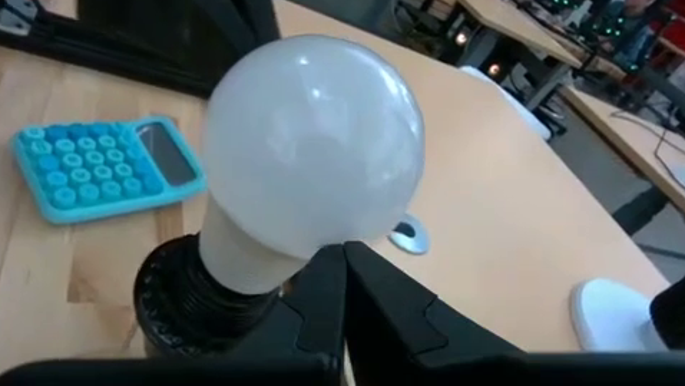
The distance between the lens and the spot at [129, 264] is 38.6 cm.
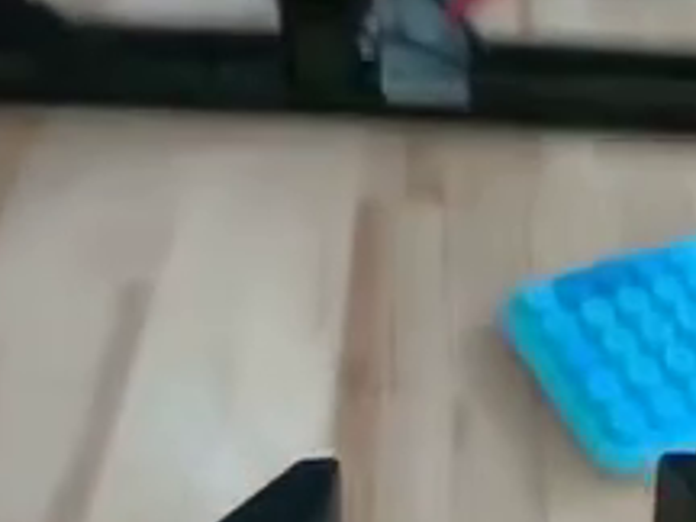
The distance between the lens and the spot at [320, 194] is 57.4 cm.
